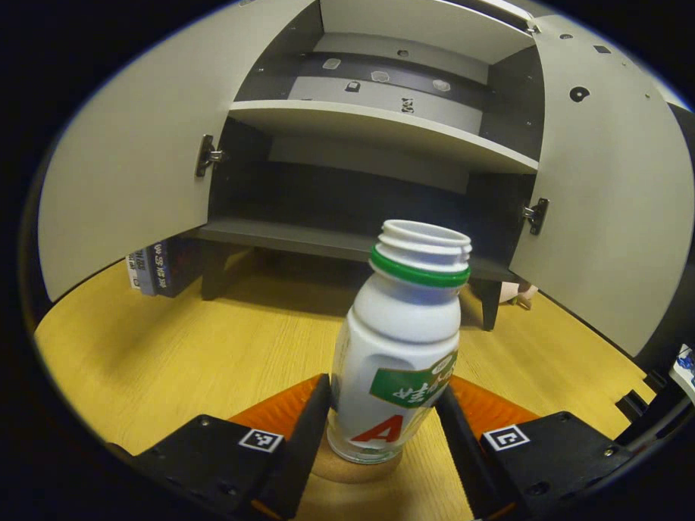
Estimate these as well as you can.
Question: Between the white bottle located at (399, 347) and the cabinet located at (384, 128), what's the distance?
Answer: about 30.8 cm

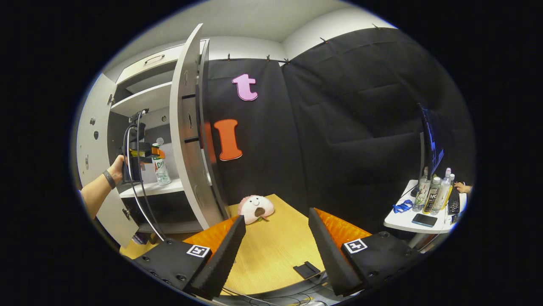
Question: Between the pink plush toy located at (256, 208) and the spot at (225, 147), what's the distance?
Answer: about 49.3 cm

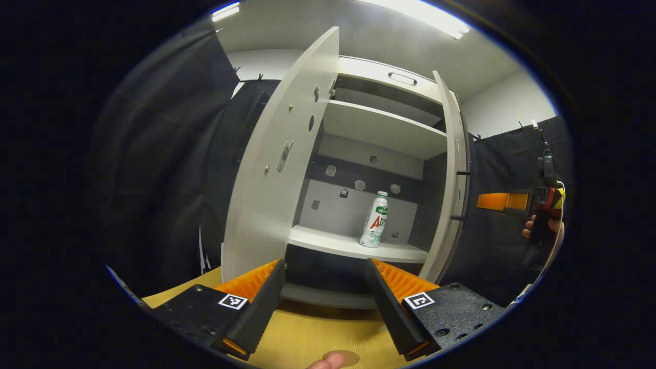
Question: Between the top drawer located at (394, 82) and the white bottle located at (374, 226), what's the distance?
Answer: about 55.0 cm

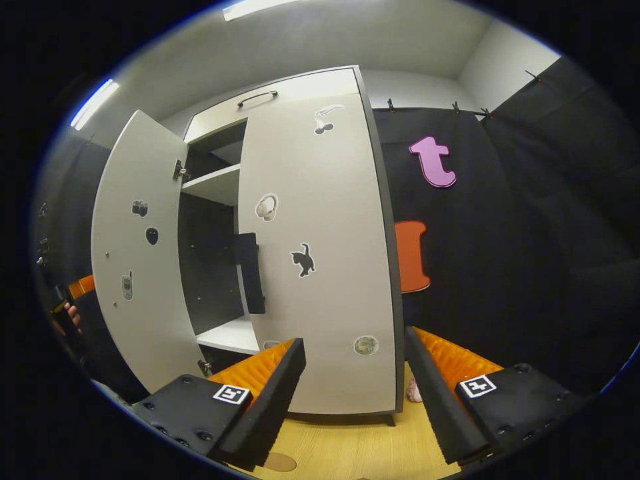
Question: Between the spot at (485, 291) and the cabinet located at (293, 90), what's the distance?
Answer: about 106.4 cm

